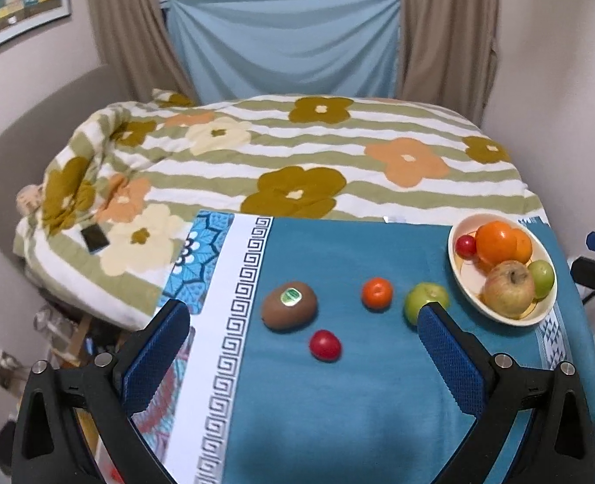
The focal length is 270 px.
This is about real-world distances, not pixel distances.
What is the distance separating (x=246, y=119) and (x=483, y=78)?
1232 mm

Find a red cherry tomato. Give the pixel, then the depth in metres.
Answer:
[325,344], 0.263 metres

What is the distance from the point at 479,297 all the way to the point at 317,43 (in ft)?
4.754

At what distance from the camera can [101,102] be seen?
1030 mm

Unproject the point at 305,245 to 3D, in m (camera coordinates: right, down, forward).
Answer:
(0.011, 0.005, 0.381)

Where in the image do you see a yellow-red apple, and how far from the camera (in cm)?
(507, 289), 23.7 cm

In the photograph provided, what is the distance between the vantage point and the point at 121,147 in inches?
34.05

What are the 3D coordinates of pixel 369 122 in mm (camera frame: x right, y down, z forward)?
(282, -467, 967)

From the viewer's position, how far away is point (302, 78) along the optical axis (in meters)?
1.333

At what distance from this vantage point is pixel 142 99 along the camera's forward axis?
4.317 feet

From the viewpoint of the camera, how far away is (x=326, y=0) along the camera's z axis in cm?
97.3

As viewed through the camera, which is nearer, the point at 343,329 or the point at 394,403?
the point at 394,403

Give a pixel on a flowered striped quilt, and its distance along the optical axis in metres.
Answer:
(289, 162), 0.826 metres

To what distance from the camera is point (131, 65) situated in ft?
3.659

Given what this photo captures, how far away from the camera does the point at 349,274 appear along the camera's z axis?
34.5 centimetres

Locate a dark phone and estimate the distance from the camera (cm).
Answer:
[94, 235], 66.9 cm

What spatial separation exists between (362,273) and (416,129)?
849mm

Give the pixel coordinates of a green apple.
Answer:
[426,300]

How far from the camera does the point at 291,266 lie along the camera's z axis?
1.174ft

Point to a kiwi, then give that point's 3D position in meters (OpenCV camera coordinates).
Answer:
(289, 306), at (-0.008, 0.068, 0.281)

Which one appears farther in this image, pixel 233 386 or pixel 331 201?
pixel 331 201

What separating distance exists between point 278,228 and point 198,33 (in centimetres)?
144.1

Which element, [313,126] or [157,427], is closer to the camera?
[157,427]
